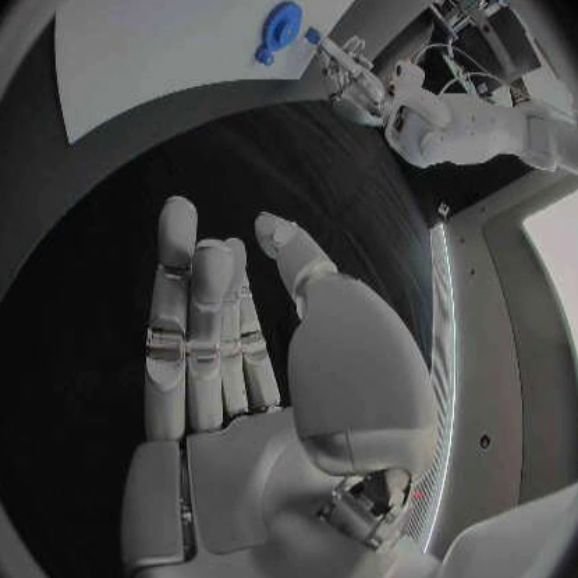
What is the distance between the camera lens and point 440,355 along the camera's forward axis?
144.1cm

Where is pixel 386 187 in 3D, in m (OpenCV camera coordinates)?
(0.930, -0.782, 1.575)

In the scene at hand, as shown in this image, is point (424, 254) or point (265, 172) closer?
point (265, 172)

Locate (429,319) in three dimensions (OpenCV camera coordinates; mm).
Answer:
(1424, 230, 1591)

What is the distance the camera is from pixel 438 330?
62.20 inches

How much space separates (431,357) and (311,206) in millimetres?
1622

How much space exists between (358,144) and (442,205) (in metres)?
1.65

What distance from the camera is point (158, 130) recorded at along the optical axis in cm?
16.3

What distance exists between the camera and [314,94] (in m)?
0.41

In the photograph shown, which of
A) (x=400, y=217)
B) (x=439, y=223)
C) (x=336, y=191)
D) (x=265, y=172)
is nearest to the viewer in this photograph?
(x=265, y=172)

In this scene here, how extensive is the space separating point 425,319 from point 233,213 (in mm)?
1786

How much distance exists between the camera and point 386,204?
58.25 inches

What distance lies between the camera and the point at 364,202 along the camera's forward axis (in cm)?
123.4

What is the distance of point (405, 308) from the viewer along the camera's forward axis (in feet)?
4.23

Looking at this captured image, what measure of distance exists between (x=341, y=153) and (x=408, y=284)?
3.256 feet

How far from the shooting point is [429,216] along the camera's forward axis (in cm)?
231.3

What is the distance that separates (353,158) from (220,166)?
43.06 inches

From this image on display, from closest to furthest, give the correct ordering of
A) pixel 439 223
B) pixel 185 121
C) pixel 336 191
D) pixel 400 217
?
pixel 185 121, pixel 336 191, pixel 400 217, pixel 439 223

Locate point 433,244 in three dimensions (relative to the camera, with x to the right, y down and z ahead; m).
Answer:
(2.024, -0.520, 2.172)

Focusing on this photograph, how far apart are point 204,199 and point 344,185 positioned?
2.931ft

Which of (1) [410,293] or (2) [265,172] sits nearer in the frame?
(2) [265,172]

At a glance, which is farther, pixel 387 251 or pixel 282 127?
pixel 387 251

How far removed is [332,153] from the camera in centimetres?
114.2
